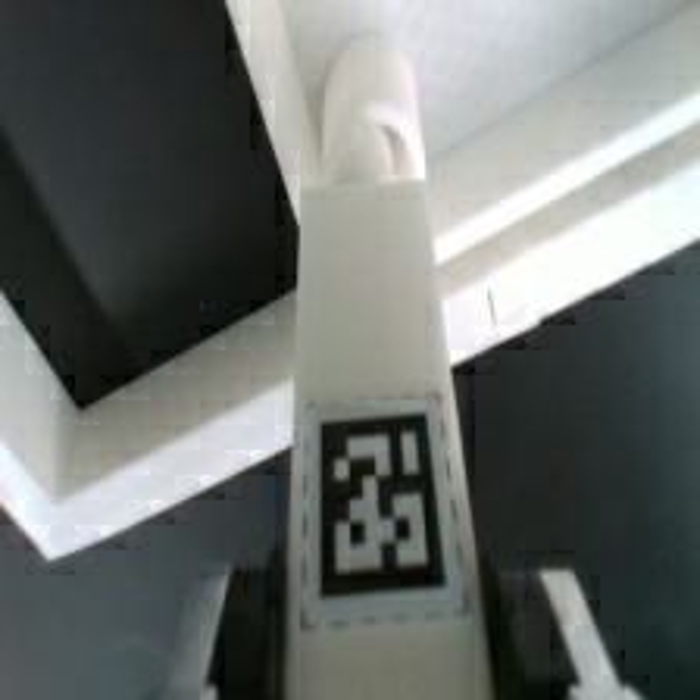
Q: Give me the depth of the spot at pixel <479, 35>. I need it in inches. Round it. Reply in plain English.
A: The z-distance from the camera to the spot at pixel <479, 35> is 7 inches.
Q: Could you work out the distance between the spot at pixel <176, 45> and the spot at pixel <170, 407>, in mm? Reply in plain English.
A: Measured point to point, the spot at pixel <176, 45> and the spot at pixel <170, 407> are 86 millimeters apart.
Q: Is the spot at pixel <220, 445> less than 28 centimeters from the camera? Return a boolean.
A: true
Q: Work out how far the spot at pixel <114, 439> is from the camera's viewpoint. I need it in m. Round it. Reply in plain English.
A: The distance between the lens and the spot at pixel <114, 439> is 0.22 meters.
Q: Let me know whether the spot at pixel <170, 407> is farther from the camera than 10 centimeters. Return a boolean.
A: true
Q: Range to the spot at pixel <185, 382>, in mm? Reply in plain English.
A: In camera coordinates, the spot at pixel <185, 382> has a depth of 211 millimeters.
